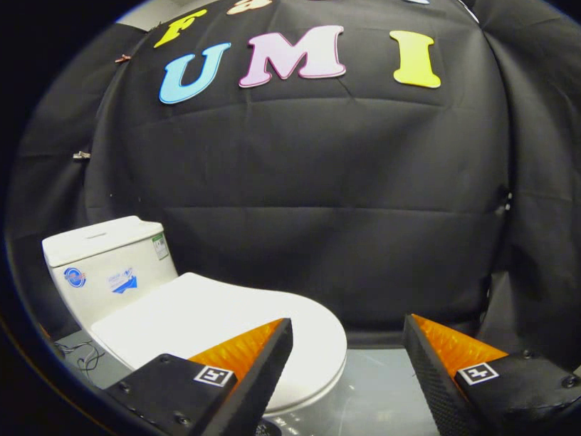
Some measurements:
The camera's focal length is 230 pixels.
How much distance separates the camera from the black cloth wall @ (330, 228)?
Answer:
68.2 cm
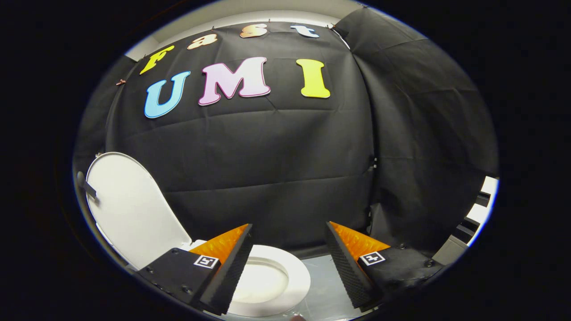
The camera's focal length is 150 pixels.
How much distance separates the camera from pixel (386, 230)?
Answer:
67.5 cm
